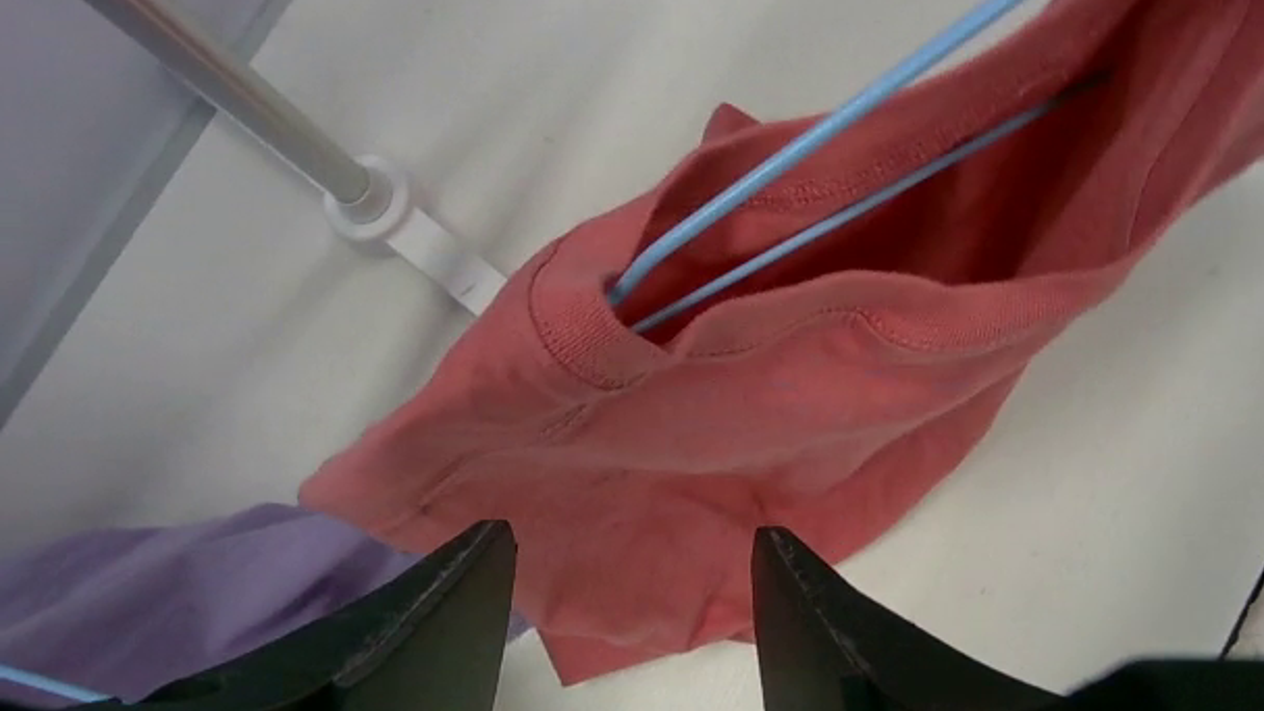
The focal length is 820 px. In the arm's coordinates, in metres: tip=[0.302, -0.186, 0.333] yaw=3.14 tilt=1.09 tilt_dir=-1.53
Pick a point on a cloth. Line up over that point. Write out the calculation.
Cloth: at (805, 404)
Going straight down, the gripper lands at: (698, 590)
Offset right in the picture ≈ 0.040 m
Offset up in the picture ≈ 0.046 m
Picture right, in the arm's axes = (cos(yaw), sin(yaw)) = (cos(3.14), sin(3.14)) = (-1.000, 0.002)
Picture up, in the arm's axes = (-sin(yaw), cos(yaw)) = (-0.002, -1.000)
Move = offset right × picture right + offset up × picture up = 0.040 × (-1.000, 0.002) + 0.046 × (-0.002, -1.000) = (-0.040, -0.046) m
Target = tip + move = (0.302, -0.186) + (-0.040, -0.046) = (0.262, -0.232) m
Distance to move = √((-0.040)² + (-0.046)²) = 0.061 m
Lined up to begin with (within 0.02 m)? 0.061 ≥ 0.02, so no
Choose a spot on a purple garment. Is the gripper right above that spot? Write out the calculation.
Purple garment: at (109, 612)
Going straight down, the gripper lands at: (698, 590)
Offset right in the picture ≈ -0.256 m
Offset up in the picture ≈ -0.012 m
Picture right, in the arm's axes = (cos(yaw), sin(yaw)) = (cos(3.14), sin(3.14)) = (-1.000, 0.002)
Picture up, in the arm's axes = (-sin(yaw), cos(yaw)) = (-0.002, -1.000)
Move = offset right × picture right + offset up × picture up = -0.256 × (-1.000, 0.002) + (-0.012) × (-0.002, -1.000) = (0.256, 0.011) m
Target = tip + move = (0.302, -0.186) + (0.256, 0.011) = (0.558, -0.175) m
Distance to move = √(0.256² + 0.011²) = 0.256 m
Lined up (within 0.02 m)? 0.256 ≥ 0.02, so no
